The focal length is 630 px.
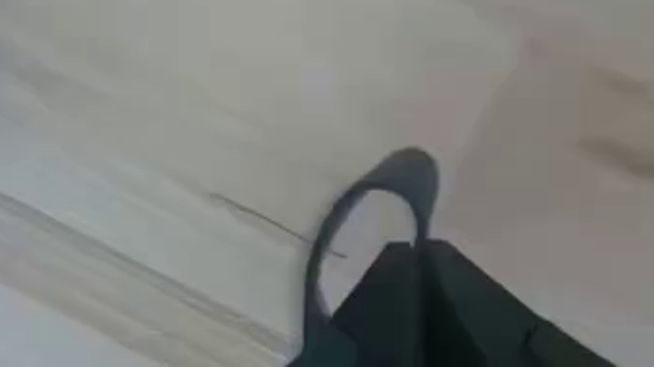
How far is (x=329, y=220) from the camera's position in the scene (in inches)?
5.91

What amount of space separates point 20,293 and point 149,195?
0.157 ft

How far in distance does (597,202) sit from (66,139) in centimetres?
12.8

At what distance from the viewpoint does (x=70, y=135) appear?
158 mm

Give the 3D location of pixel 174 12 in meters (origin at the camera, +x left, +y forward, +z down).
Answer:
(0.035, 0.146, -0.040)

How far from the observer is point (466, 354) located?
0.07m

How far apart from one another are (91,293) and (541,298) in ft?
0.37

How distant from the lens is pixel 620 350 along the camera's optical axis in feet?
0.47

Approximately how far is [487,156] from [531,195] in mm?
13

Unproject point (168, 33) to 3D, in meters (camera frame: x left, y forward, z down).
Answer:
(0.037, 0.147, -0.035)

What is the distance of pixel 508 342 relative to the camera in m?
0.07

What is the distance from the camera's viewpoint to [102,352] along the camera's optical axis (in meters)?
0.17

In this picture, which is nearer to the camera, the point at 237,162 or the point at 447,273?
the point at 447,273

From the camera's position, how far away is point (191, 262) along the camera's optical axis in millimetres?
160

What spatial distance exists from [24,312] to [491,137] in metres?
0.13

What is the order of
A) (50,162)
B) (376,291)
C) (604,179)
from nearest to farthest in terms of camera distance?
(376,291) < (604,179) < (50,162)

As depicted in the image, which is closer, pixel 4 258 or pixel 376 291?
pixel 376 291

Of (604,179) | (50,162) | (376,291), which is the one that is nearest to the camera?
(376,291)

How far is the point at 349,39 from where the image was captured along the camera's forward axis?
0.14 meters

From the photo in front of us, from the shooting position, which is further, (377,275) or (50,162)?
(50,162)

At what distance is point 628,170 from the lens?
134mm

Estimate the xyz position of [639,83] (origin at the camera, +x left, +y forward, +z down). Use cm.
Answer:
(-6.7, 13.0, -2.1)
